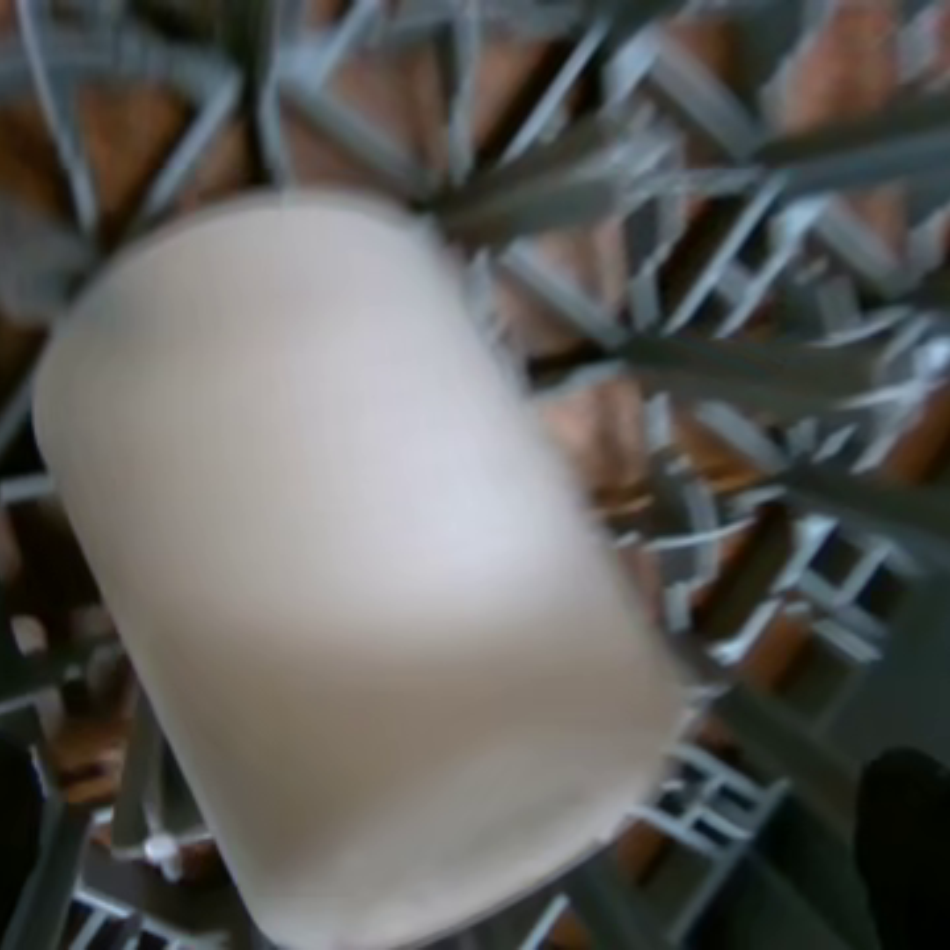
For alignment with the white cup, how should the TCP move across and up or down in its own frame (cm)? Format: JSON Count right and down as positive. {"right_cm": -0.4, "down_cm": -0.9}
How far away along the pointing direction is the white cup from the gripper fingertips (cm)? Format: JSON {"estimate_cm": 1.0}
